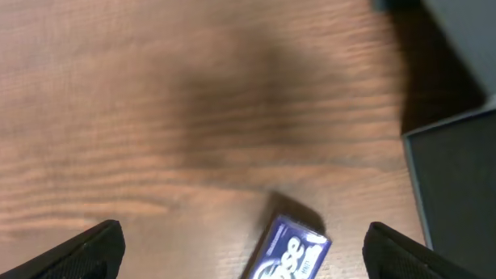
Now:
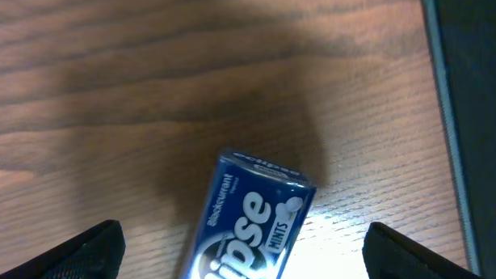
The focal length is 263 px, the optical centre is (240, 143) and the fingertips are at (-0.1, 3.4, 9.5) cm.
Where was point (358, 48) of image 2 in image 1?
[363, 163]
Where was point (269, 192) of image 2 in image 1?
[303, 239]
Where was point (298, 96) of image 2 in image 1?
[326, 186]
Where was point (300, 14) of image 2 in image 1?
[328, 141]
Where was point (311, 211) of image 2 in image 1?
[328, 255]
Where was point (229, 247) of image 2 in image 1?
[276, 270]
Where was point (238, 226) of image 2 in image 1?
[283, 257]
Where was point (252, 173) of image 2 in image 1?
[295, 226]
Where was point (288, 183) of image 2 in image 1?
[315, 236]
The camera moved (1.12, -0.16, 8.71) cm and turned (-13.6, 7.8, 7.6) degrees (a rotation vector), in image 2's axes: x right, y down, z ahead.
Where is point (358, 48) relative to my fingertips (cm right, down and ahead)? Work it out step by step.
In image 1: (363, 163)
Lens distortion: small
Corrected for the turn = (363, 163) rotated by (13.6, -7.8, -7.6) degrees = (321, 87)
Disparity in y = 87 − 48 = 39 px
Pixels from centre = 87 − 143 = -56 px
Depth = (focal length × move down − pixels from centre × move ahead) ÷ disparity = (263 × (-0.16) − (-56) × 8.71) ÷ 39 = (-42.08 − (-487.76)) ÷ 39 = 445.68 ÷ 39 = 11.4 cm
Right of the camera = (x − centre x) × depth ÷ focal length = (358 − 240) × 11.4 ÷ 263 = 5.1 cm
Down from the camera = (y − centre y) × depth ÷ focal length = (48 − 143) × 11.4 ÷ 263 = -4.1 cm
From the fingertips = (right, down, depth) − fingertips = (5.1, -4.1, 11.4) − (-0.1, 3.4, 9.5) = (5.2, -7.5, 1.9) cm
Between the fingers? no
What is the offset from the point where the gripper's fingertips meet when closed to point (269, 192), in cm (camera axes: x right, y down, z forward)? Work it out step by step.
In image 1: (303, 239)
Lens distortion: small
Corrected for the turn = (303, 239) rotated by (13.6, -7.8, -7.6) degrees = (271, 165)
Disparity in y = 165 − 192 = -27 px
Pixels from centre = 165 − 143 = 22 px
Depth = (focal length × move down − pixels from centre × move ahead) ÷ disparity = (263 × (-0.16) − 22 × 8.71) ÷ (-27) = (-42.08 − 191.62) ÷ (-27) = -233.7 ÷ (-27) = 8.7 cm
Right of the camera = (x − centre x) × depth ÷ focal length = (269 − 240) × 8.7 ÷ 263 = 1.0 cm
Down from the camera = (y − centre y) × depth ÷ focal length = (192 − 143) × 8.7 ÷ 263 = 1.6 cm
From the fingertips = (right, down, depth) − fingertips = (1.0, 1.6, 8.7) − (-0.1, 3.4, 9.5) = (1.1, -1.8, -0.8) cm
Between the fingers? no
